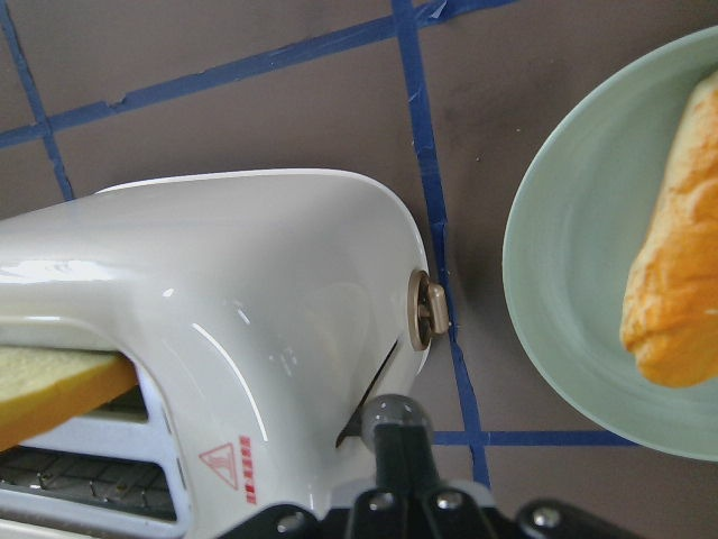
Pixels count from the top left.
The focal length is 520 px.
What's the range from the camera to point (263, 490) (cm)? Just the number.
15
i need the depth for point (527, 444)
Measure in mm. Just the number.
307
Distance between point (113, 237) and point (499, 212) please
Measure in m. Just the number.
0.18
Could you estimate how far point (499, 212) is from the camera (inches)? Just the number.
11
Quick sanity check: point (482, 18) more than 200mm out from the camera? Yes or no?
yes
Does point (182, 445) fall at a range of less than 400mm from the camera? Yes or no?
yes
